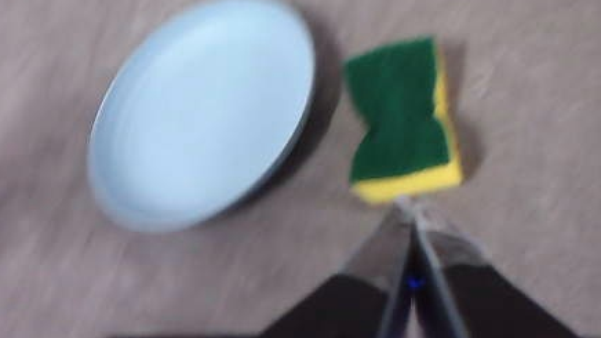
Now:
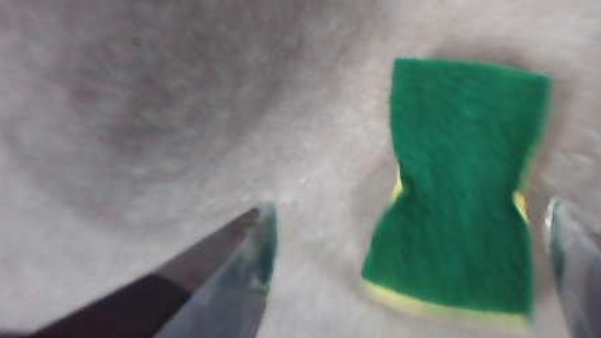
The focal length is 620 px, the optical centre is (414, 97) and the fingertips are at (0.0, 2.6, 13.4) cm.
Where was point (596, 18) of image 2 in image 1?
[467, 8]
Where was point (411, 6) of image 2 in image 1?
[356, 45]
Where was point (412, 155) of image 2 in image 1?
[364, 105]
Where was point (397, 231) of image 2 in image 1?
[364, 147]
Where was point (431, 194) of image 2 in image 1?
[377, 120]
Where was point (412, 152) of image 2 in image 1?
[364, 104]
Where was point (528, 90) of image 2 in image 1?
[422, 48]
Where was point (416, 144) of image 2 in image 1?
[365, 99]
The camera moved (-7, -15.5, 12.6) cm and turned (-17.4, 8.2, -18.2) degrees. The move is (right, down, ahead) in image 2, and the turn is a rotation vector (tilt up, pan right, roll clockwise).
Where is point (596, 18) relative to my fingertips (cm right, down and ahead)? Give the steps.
In image 1: (467, 8)
Lens distortion: small
Corrected for the turn = (467, 8) rotated by (17.4, -8.2, 18.2) degrees = (439, -186)
Parallax in y = -186 - 18 = -204 px
Pixels from centre = -186 - 97 = -283 px
Depth = (focal length * move down - pixels from centre * move ahead) / parallax = (620 * (-15.5) - (-283) * 12.6) / (-204) = (-9610 - (-3565.8)) / (-204) = -6044.2 / (-204) = 29.6 cm
Right of the camera = (x - centre x) * depth / focal length = (596 - 414) * 29.6 / 620 = 8.7 cm
Down from the camera = (y - centre y) * depth / focal length = (18 - 97) * 29.6 / 620 = -3.8 cm
Offset = (right, down, depth) - fingertips = (8.7, -3.8, 29.6) - (0.0, 2.6, 13.4) = (8.7, -6.4, 16.2) cm
Is that point where the fingertips would close? no
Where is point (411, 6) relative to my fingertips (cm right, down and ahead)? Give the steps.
In image 1: (356, 45)
Lens distortion: small
Corrected for the turn = (356, 45) rotated by (17.4, -8.2, 18.2) degrees = (310, -189)
Parallax in y = -189 - 6 = -195 px
Pixels from centre = -189 - 97 = -286 px
Depth = (focal length * move down - pixels from centre * move ahead) / parallax = (620 * (-15.5) - (-286) * 12.6) / (-195) = (-9610 - (-3603.6)) / (-195) = -6006.4 / (-195) = 30.8 cm
Right of the camera = (x - centre x) * depth / focal length = (411 - 414) * 30.8 / 620 = -0.1 cm
Down from the camera = (y - centre y) * depth / focal length = (6 - 97) * 30.8 / 620 = -4.5 cm
Offset = (right, down, depth) - fingertips = (-0.1, -4.5, 30.8) - (0.0, 2.6, 13.4) = (-0.1, -7.1, 17.4) cm
Is that point where the fingertips would close? no
